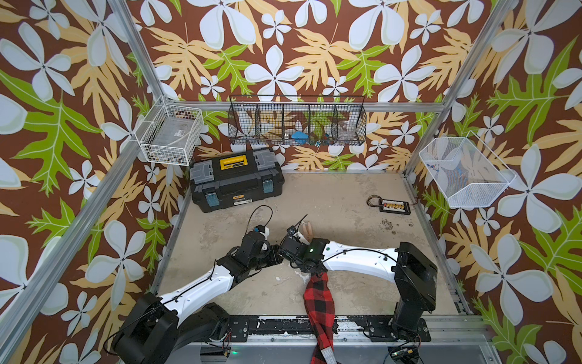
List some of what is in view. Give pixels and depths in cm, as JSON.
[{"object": "black charging board yellow connectors", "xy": [389, 206], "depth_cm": 106.5}, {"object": "blue object in basket", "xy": [301, 138], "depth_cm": 95.4}, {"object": "black plastic toolbox", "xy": [236, 179], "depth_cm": 97.0}, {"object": "black wire basket back", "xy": [275, 119], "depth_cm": 100.3}, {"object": "red black wire loop", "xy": [380, 204], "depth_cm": 108.3}]
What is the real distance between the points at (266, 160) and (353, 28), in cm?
58.5
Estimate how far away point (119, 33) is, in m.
0.719
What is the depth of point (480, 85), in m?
0.793
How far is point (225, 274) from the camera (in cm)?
58.4
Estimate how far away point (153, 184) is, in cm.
90.2
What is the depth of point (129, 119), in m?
0.760
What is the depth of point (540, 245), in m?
0.584
